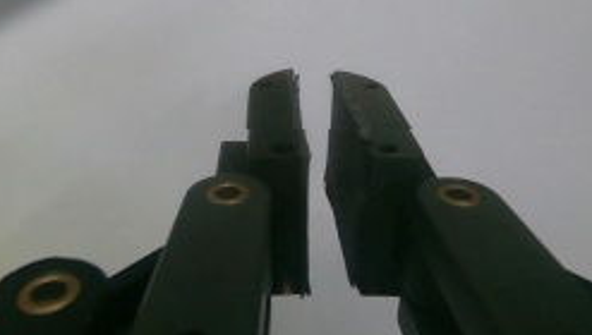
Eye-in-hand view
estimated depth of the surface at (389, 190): 8.5 centimeters.
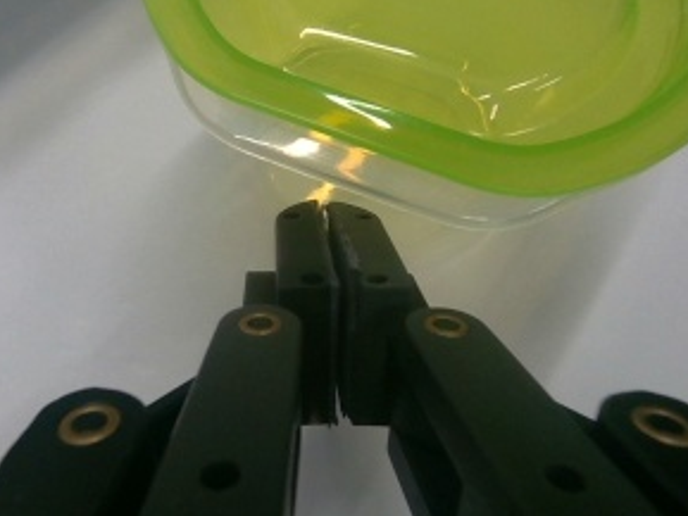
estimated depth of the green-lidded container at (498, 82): 15.5 centimeters.
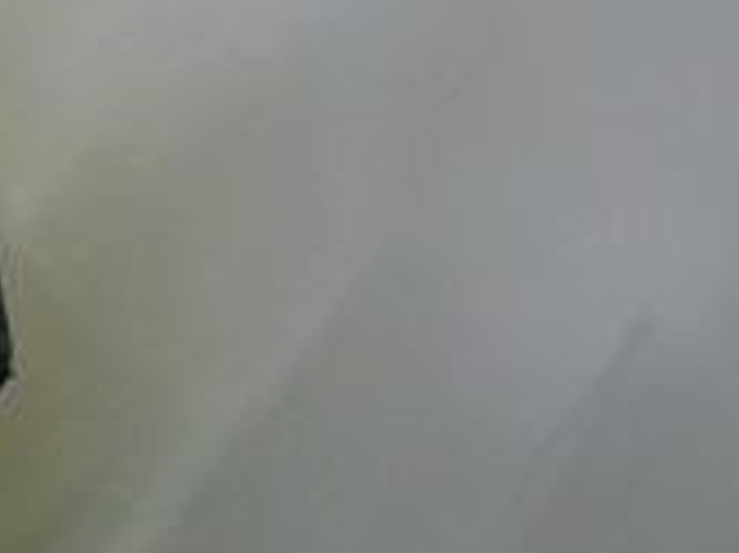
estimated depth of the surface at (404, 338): 13.2 centimeters.
